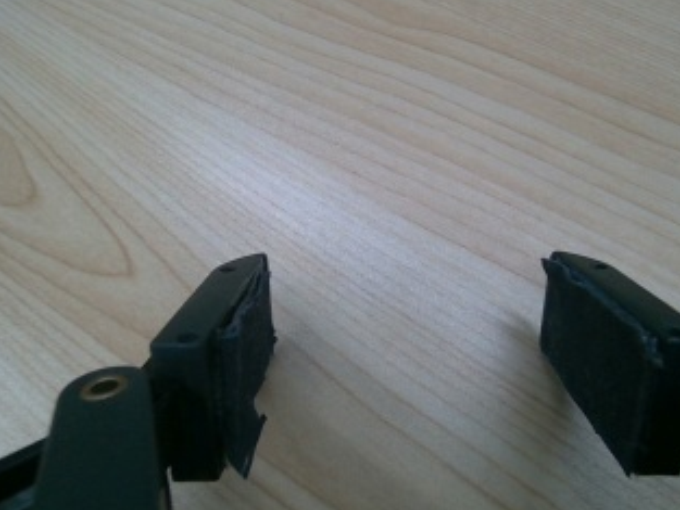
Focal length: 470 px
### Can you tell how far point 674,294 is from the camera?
The depth is 11.2 cm.

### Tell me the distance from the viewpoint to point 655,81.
That's 14.8 cm.

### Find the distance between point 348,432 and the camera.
Close to 10.0 cm.

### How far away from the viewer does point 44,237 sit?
Looks like 12.8 cm.

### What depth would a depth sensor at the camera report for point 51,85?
About 15.9 cm.

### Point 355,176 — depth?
Roughly 13.4 cm.

